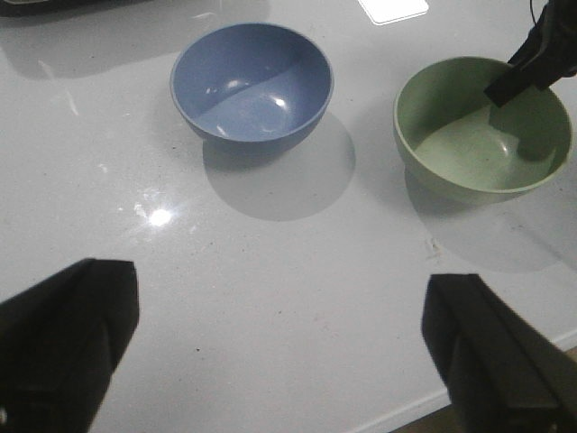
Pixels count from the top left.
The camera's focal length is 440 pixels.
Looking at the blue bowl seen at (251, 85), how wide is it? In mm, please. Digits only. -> 132
